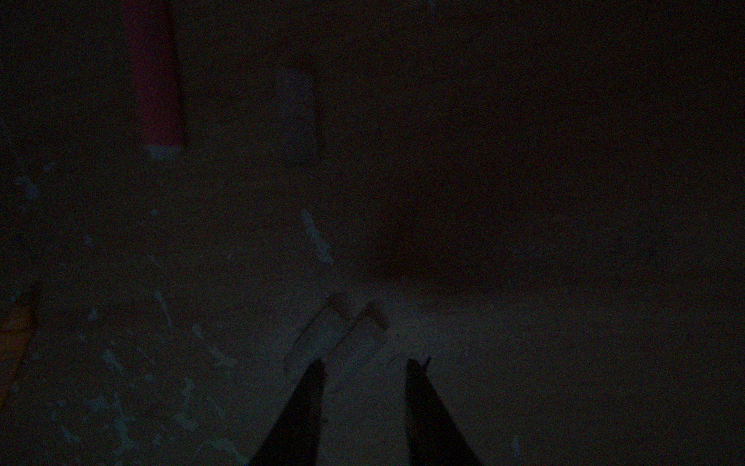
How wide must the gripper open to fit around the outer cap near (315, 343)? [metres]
0.016m.
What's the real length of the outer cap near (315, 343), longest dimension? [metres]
0.039m.
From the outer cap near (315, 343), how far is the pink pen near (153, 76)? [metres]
0.134m.
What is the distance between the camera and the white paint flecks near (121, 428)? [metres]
0.175m.
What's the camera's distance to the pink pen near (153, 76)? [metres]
0.116m.
